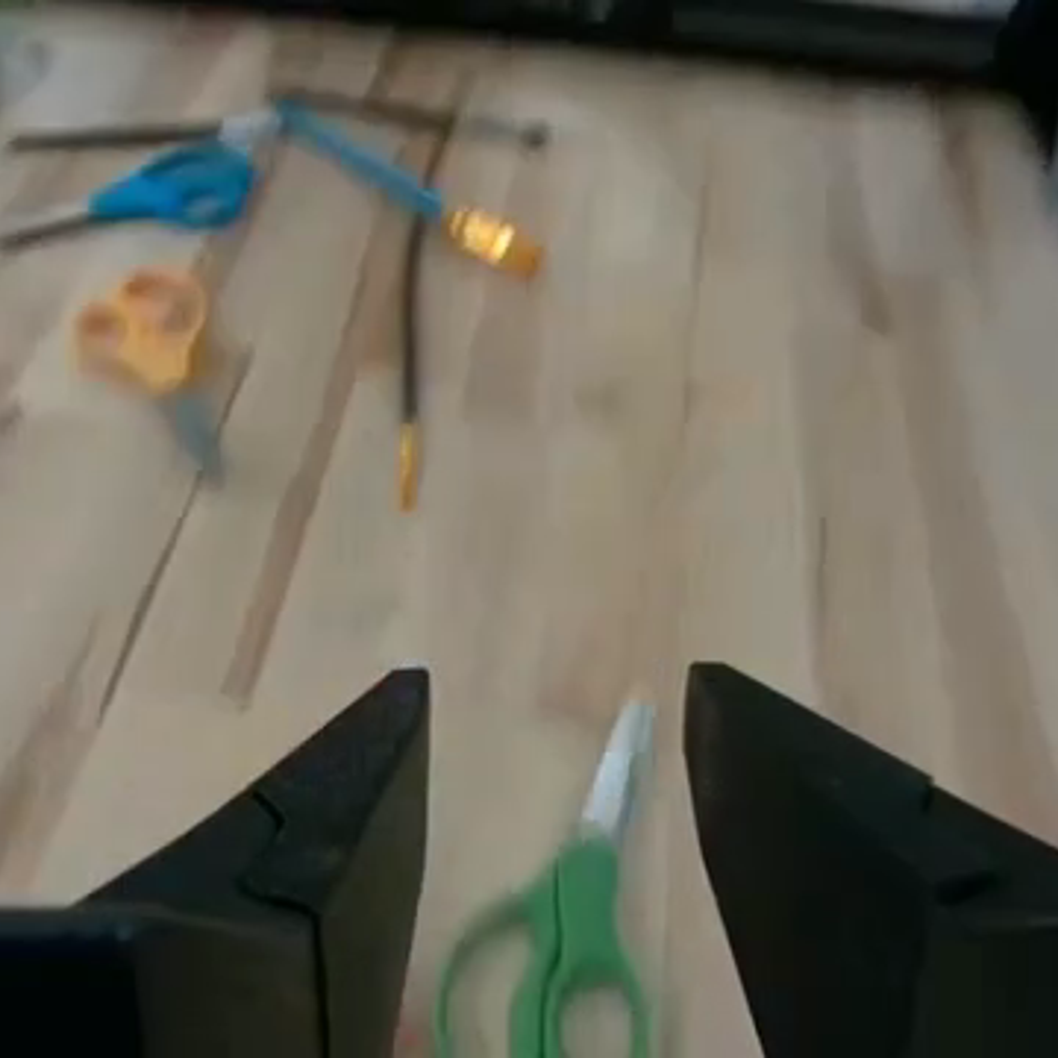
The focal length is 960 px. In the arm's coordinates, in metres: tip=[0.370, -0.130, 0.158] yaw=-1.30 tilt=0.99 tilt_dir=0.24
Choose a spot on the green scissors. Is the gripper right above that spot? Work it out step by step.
Green scissors: pixel (551, 927)
Spot straight below the gripper: (485, 1004)
Gap right in the picture: about 0.017 m
Gap up in the picture: about 0.018 m
Picture right, in the arm's axes = (cos(yaw), sin(yaw)) = (cos(-1.30), sin(-1.30)) = (0.267, -0.964)
Picture up, in the arm's axes = (-sin(yaw), cos(yaw)) = (0.964, 0.267)
Move = gap right * picture right + gap up * picture up = 0.017 * (0.267, -0.964) + 0.018 * (0.964, 0.267) = (0.022, -0.012) m
Goal = tip + move = (0.370, -0.130) + (0.022, -0.012) = (0.392, -0.142) m
Distance to move = sqrt(0.022^2 + (-0.012)^2) = 0.025 m
Lined up (within 0.02 m)? 0.025 >= 0.02, so no
